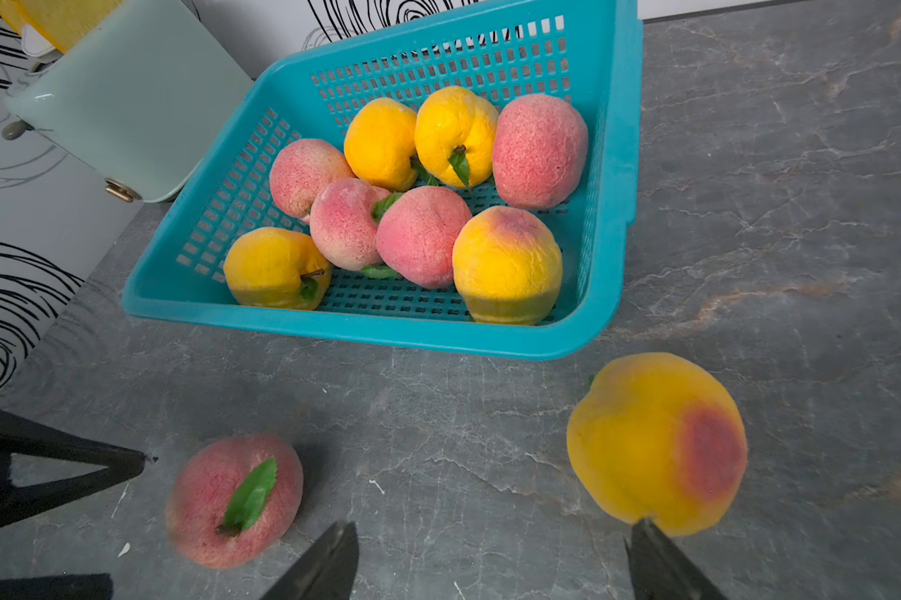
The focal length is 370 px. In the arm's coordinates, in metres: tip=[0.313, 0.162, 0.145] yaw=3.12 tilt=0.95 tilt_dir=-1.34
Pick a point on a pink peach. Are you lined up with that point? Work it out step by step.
Pink peach: at (422, 223)
Where the gripper would land, going straight down: (574, 489)
Offset right in the image: about -0.083 m
Offset up in the image: about 0.154 m
Image right, in the arm's axes = (cos(yaw), sin(yaw)) = (cos(3.12), sin(3.12)) = (-1.000, 0.022)
Image up, in the arm's axes = (-sin(yaw), cos(yaw)) = (-0.022, -1.000)
Move = offset right * image right + offset up * image up = -0.083 * (-1.000, 0.022) + 0.154 * (-0.022, -1.000) = (0.080, -0.156) m
Goal = tip + move = (0.313, 0.162) + (0.080, -0.156) = (0.393, 0.006) m
Length of the move = sqrt(0.080^2 + (-0.156)^2) = 0.175 m
Lined up (within 0.02 m)? 0.175 >= 0.02, so no
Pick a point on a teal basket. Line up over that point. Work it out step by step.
Teal basket: at (553, 39)
Where the gripper would land, going straight down: (574, 489)
Offset right in the image: about 0.017 m, after correcting for the viewing angle (in raw pixels, the point is left of the landing spot)
Offset up in the image: about 0.294 m
Image right, in the arm's axes = (cos(yaw), sin(yaw)) = (cos(3.12), sin(3.12)) = (-1.000, 0.022)
Image up, in the arm's axes = (-sin(yaw), cos(yaw)) = (-0.022, -1.000)
Move = offset right * image right + offset up * image up = 0.017 * (-1.000, 0.022) + 0.294 * (-0.022, -1.000) = (-0.023, -0.294) m
Goal = tip + move = (0.313, 0.162) + (-0.023, -0.294) = (0.290, -0.132) m
Length of the move = sqrt((-0.023)^2 + (-0.294)^2) = 0.295 m
Lined up before the move (within 0.02 m)? 0.295 >= 0.02, so no
